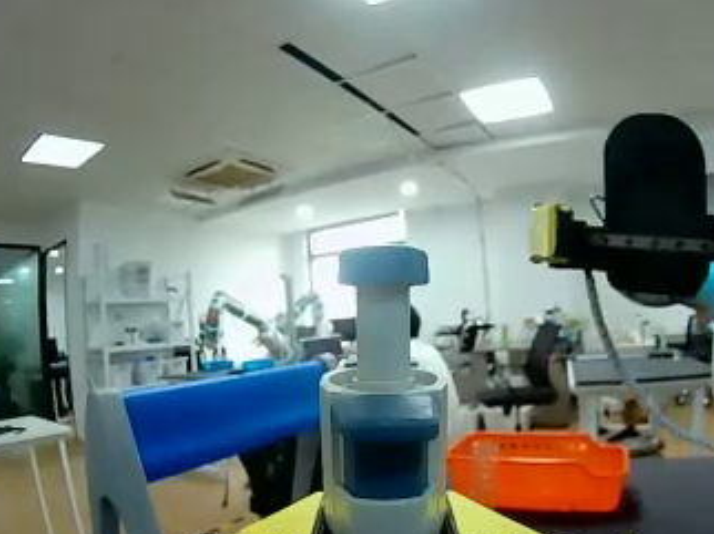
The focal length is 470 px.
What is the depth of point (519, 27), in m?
2.215
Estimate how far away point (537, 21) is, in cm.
214.0
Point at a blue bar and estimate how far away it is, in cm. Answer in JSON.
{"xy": [194, 422], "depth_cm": 34.5}
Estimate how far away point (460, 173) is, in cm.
469.8
